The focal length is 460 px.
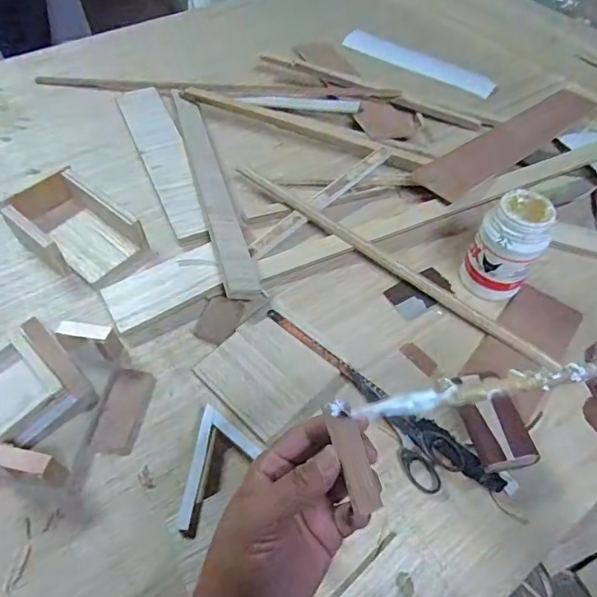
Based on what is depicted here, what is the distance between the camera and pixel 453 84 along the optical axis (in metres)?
0.888

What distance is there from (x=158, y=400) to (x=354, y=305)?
26.4cm

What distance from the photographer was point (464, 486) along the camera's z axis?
469 mm

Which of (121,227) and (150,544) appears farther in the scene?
(121,227)

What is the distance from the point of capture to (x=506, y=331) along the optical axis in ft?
1.845

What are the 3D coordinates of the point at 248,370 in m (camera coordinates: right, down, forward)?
(-0.057, 0.083, 0.534)

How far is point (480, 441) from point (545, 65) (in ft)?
2.704

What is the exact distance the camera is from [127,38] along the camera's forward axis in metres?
0.988

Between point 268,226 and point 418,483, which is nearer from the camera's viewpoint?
point 418,483

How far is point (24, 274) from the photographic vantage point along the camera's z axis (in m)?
0.618

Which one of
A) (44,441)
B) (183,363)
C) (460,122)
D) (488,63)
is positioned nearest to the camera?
(44,441)

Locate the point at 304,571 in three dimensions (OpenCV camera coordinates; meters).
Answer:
(0.004, 0.163, 0.278)

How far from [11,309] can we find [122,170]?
27.3cm

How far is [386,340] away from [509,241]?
0.182m

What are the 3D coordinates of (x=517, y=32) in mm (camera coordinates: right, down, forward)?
(449, -545, 950)

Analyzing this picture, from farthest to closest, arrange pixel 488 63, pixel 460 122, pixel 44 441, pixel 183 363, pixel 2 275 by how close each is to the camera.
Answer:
pixel 488 63
pixel 460 122
pixel 2 275
pixel 183 363
pixel 44 441

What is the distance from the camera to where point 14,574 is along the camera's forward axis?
41.2cm

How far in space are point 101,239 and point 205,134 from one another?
0.251 metres

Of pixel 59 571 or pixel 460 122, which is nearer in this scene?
pixel 59 571

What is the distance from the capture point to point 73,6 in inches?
86.62

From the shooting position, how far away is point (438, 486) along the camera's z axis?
0.468m

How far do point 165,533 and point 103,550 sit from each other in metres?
0.058

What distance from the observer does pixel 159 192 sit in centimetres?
69.8
